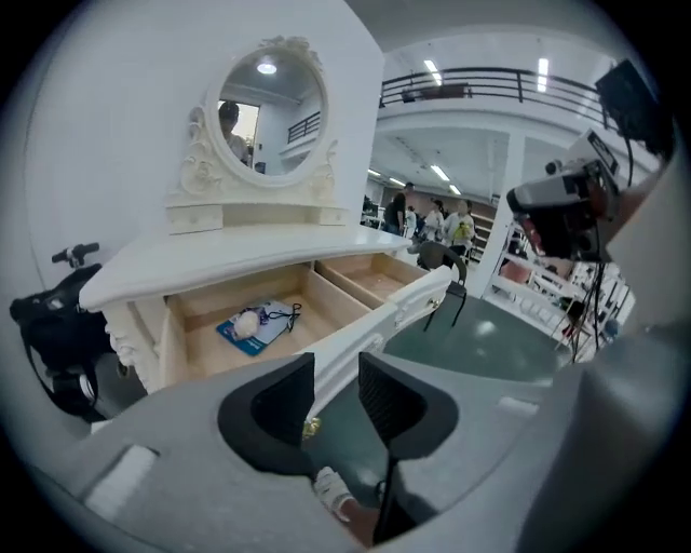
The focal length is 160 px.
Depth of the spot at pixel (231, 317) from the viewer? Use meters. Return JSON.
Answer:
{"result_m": 0.309}
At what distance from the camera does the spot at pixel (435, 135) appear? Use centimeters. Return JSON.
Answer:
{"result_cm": 222.1}
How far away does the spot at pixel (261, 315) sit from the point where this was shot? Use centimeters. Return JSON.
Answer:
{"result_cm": 32.7}
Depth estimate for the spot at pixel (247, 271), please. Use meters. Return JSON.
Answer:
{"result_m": 0.271}
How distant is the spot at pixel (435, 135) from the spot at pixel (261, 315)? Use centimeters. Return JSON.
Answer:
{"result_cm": 377.6}
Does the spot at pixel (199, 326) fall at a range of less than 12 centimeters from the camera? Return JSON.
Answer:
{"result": false}
